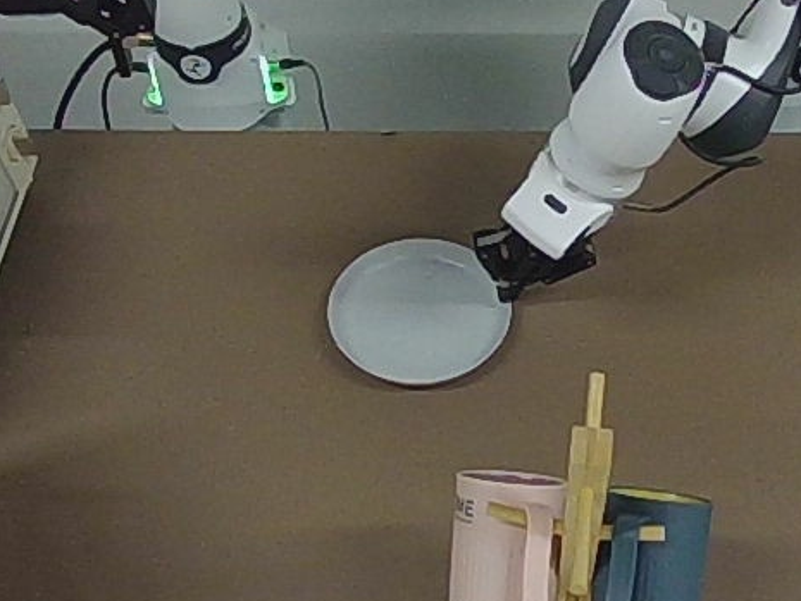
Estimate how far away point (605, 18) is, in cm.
88.3
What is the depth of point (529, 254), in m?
1.001
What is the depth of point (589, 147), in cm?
85.6
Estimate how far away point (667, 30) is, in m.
0.822
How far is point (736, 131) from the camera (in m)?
0.902
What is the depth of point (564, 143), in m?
0.885
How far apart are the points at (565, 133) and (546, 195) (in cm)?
5.4
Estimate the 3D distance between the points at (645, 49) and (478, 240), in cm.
27.2
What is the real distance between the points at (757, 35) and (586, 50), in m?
0.152
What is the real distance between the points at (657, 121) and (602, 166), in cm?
6.8
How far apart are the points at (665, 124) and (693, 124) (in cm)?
9.3
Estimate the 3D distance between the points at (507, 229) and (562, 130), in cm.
14.2
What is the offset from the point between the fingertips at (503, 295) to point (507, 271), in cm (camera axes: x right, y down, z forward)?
0.4, -2.3, -5.0
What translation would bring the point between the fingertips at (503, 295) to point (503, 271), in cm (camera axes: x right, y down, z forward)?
0.1, -2.2, -5.3
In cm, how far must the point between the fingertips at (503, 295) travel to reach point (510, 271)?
6.3
